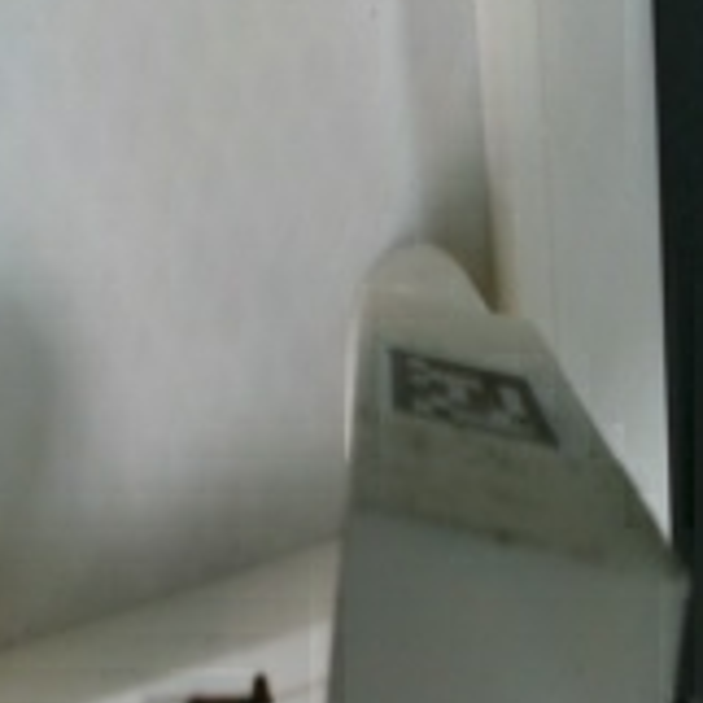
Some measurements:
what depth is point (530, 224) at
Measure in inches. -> 4.9 in
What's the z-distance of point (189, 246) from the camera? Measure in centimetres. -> 14.9 cm
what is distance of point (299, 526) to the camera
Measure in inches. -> 6.2 in
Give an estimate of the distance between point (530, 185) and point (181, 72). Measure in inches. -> 2.8 in
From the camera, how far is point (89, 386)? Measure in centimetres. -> 15.2 cm
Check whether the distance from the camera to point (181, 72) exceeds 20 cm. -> no
